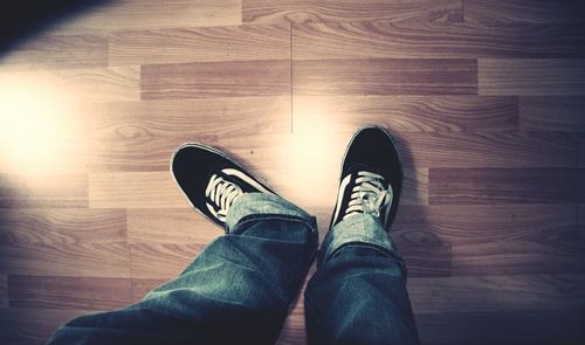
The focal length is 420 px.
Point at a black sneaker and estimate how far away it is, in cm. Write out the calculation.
Pixel: (370, 177)
Opposite edges: (364, 212), (377, 126)
Apparent span = sqrt((377 - 364)**2 + (212 - 126)**2) = 87 px
Actual span ~ 17.9 cm
Distance from the camera = focal length * actual span / apparent span = 420 * 17.9 / 87 = 86.4 cm
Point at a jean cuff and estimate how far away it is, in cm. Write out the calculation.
Pixel: (262, 208)
Opposite edges: (228, 211), (310, 215)
Apparent span = sqrt((310 - 228)**2 + (215 - 211)**2) = 82 px
Actual span ~ 15.6 cm
Distance from the camera = focal length * actual span / apparent span = 420 * 15.6 / 82 = 79.9 cm
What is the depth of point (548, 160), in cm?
87.6
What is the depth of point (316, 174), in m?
0.882
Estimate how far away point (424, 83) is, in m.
0.871
